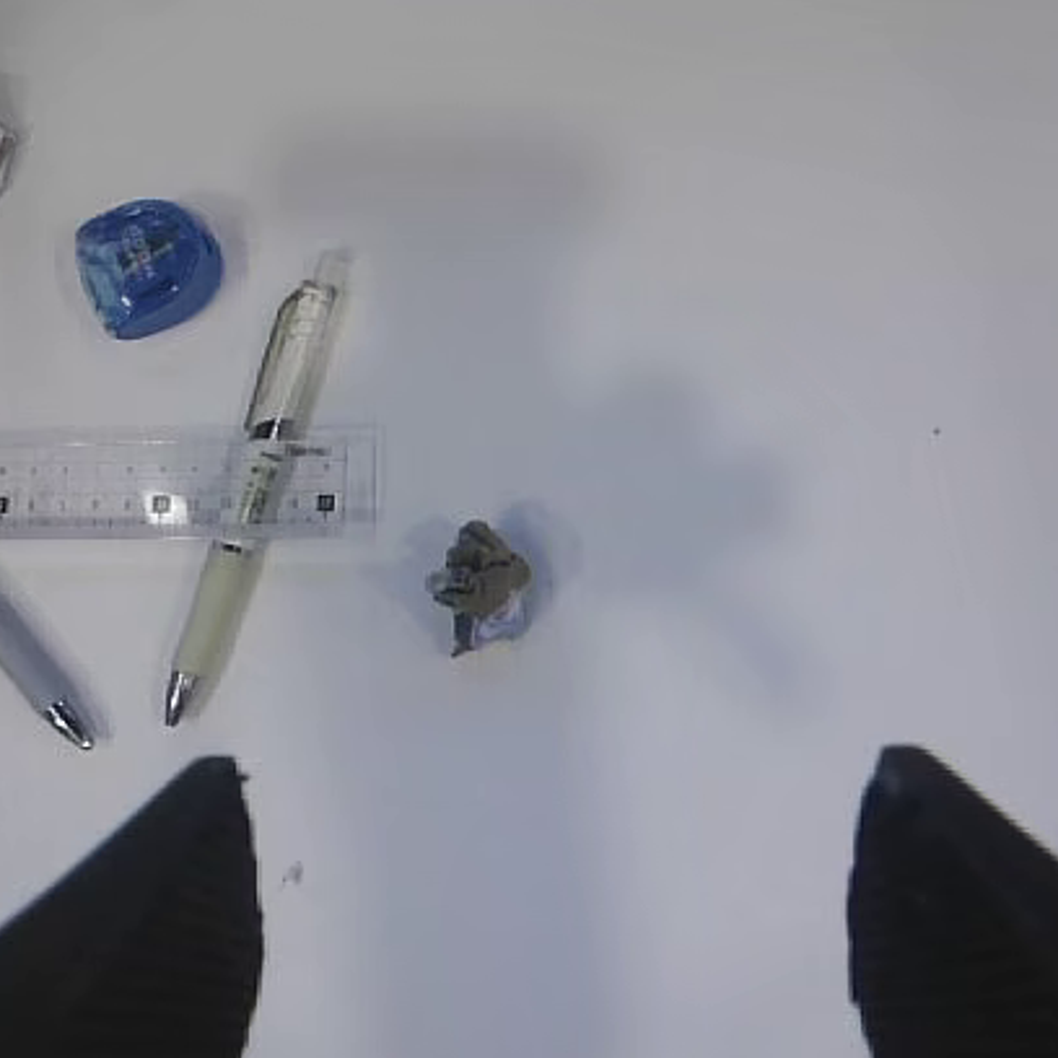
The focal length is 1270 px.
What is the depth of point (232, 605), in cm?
37.8
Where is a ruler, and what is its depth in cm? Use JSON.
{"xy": [1, 486], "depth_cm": 39.3}
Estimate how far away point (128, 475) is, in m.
0.386
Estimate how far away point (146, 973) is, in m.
0.091
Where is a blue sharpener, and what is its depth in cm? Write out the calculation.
Pixel: (151, 265)
Opposite edges: (86, 293), (211, 237)
Apparent span = √((211 - 86)² + (293 - 237)²) = 137 px
True span ≈ 4.1 cm
Distance = focal length · true span / apparent span = 1270 · 4.1 / 137 = 38.0 cm
